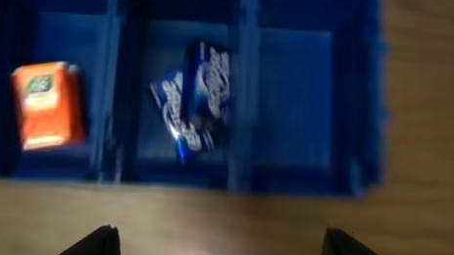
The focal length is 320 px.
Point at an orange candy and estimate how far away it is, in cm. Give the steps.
Pixel: (44, 81)
Opposite edges: (43, 64), (54, 145)
Apparent size = sqrt((54 - 43)**2 + (145 - 64)**2) = 82 px
Physical size ~ 6.4 cm
Depth = focal length * physical size / apparent size = 320 * 6.4 / 82 = 25.0 cm
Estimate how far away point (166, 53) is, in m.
0.305
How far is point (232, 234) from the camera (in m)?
0.292
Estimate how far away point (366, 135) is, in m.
0.242
